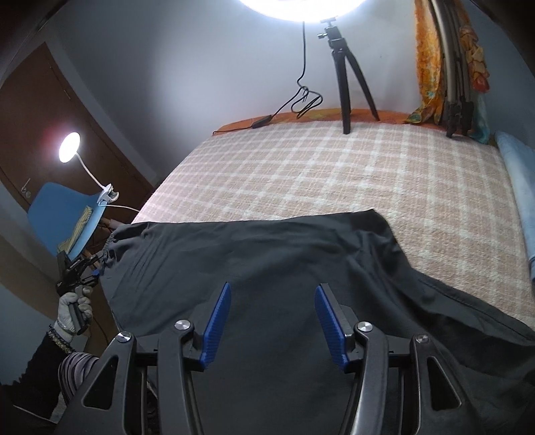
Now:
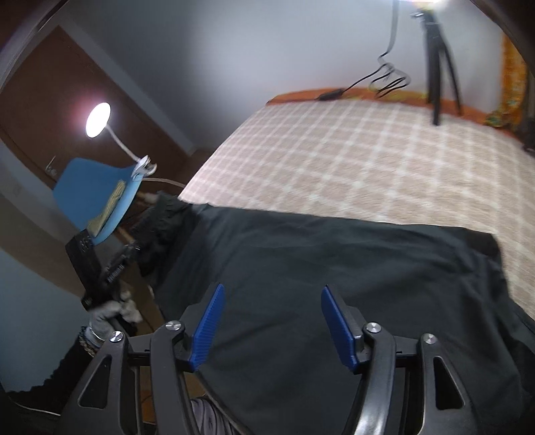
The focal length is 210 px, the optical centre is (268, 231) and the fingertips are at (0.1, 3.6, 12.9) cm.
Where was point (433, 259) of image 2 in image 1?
[314, 243]
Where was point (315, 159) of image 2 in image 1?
[235, 178]
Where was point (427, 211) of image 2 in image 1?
[318, 206]
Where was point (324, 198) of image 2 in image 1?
[234, 208]
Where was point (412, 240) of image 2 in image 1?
[294, 229]
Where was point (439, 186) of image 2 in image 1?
[335, 184]
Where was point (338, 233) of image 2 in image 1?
[236, 232]
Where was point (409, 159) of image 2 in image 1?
[311, 166]
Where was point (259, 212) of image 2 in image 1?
[185, 224]
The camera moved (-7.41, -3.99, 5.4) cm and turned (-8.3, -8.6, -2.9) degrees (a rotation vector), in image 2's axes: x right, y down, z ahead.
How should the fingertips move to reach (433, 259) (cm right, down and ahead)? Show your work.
Same point in image 1: (314, 243)
Lens distortion: too large to triangulate
Estimated depth ≈ 14.6 cm
Right of the camera ≈ 15.1 cm
Down from the camera ≈ 2.6 cm
Offset = (right, down, depth) - fingertips = (15.1, 2.6, 14.6) - (0.1, 3.6, 12.9) = (15.0, -1.0, 1.7) cm
Is that point where the fingertips would close? no
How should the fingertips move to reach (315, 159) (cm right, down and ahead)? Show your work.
Same point in image 1: (235, 178)
Lens distortion: too large to triangulate
Estimated depth ≈ 30.6 cm
Right of the camera ≈ 7.3 cm
Down from the camera ≈ -11.2 cm
Offset = (right, down, depth) - fingertips = (7.3, -11.2, 30.6) - (0.1, 3.6, 12.9) = (7.2, -14.8, 17.7) cm
Is that point where the fingertips would close? no
